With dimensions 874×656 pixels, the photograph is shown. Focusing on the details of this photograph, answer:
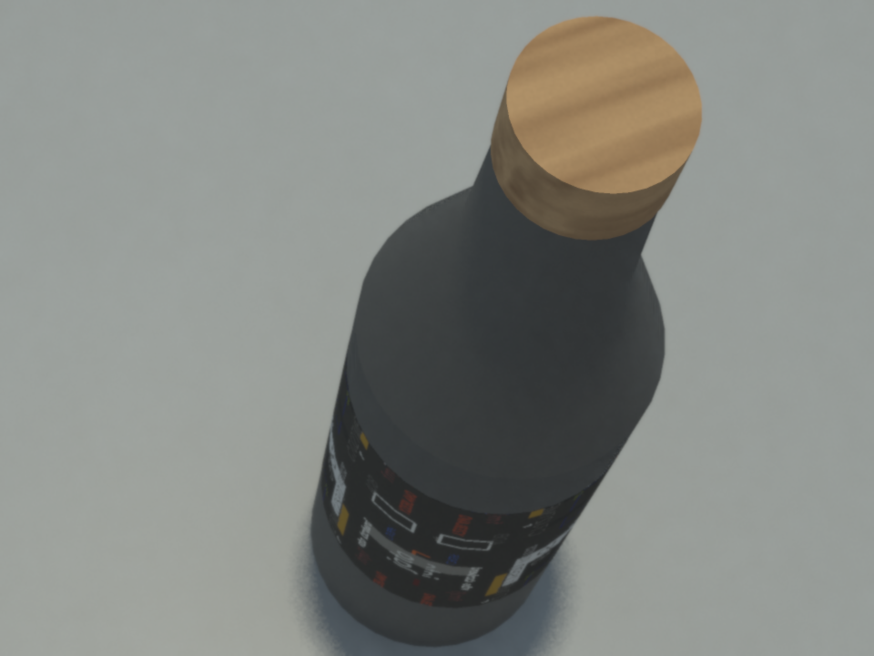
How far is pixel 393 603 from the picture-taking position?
48.8cm

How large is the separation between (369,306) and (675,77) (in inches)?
3.78

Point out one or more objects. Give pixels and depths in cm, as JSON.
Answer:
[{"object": "bottle", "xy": [506, 343], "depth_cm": 36.3}]

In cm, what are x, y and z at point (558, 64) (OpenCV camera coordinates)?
(1.8, -4.0, 31.8)

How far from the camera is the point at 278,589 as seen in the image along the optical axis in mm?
519

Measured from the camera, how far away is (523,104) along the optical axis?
314mm

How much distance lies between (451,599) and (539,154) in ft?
0.605

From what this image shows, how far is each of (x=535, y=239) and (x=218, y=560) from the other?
0.213m

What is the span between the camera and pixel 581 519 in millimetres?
535

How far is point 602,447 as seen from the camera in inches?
15.45

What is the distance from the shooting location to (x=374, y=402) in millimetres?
396

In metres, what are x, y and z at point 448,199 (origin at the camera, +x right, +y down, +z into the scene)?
(0.002, -0.024, 0.386)

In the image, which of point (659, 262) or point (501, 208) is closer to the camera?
point (501, 208)

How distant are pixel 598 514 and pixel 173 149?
0.149 m

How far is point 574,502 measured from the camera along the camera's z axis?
422mm

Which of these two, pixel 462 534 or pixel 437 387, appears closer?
pixel 437 387

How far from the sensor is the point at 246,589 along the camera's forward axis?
51.8 cm

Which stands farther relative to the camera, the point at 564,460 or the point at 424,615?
the point at 424,615
